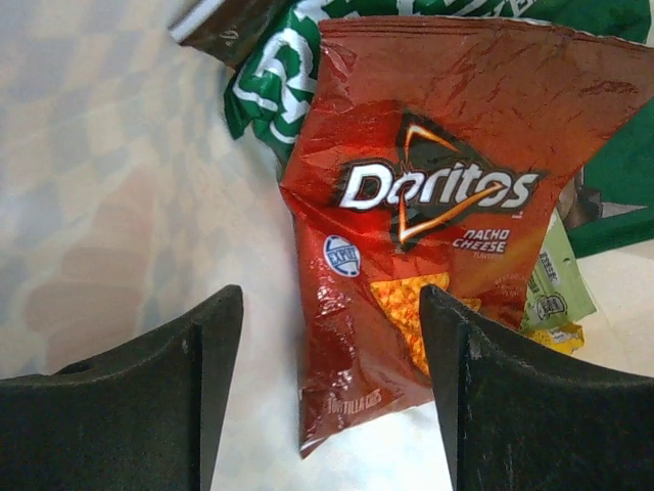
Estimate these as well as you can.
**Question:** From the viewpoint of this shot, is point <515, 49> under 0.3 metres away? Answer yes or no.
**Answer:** yes

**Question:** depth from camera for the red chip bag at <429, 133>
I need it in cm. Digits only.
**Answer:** 18.5

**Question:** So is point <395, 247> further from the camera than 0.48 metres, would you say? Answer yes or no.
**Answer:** no

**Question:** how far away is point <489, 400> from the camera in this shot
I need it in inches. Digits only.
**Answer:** 3.3

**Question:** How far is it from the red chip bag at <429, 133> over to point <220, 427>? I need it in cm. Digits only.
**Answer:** 14.8

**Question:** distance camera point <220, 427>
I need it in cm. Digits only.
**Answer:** 12.1

